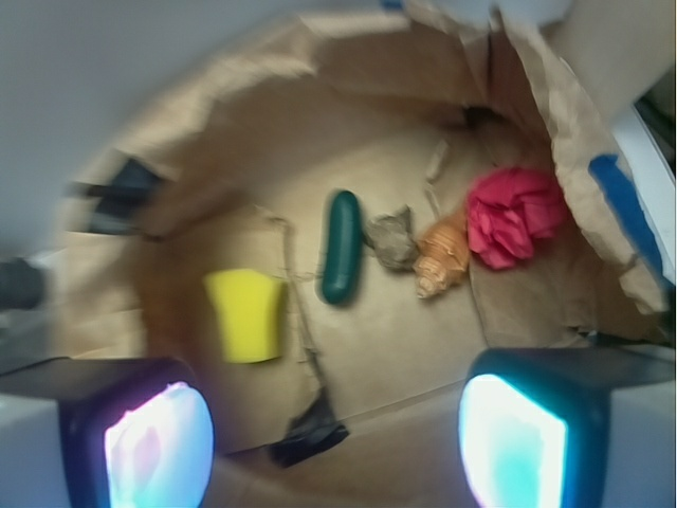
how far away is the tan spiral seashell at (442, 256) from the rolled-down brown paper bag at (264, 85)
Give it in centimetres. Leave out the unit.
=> 13.6
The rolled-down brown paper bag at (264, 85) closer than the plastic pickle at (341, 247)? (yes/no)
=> yes
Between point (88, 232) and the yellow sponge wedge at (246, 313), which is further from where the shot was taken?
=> yellow sponge wedge at (246, 313)
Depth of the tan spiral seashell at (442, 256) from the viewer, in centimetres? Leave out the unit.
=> 19.8
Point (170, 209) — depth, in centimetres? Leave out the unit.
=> 23.3
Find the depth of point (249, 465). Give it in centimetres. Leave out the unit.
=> 21.1
